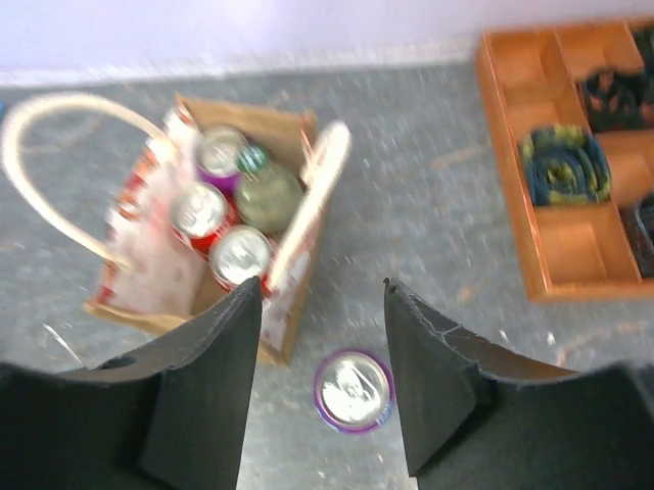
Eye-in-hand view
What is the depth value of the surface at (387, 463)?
15.1 in

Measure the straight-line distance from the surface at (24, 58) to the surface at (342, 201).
20.4 in

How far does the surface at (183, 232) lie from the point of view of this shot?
14.4 in

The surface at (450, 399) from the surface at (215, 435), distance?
1.9 in

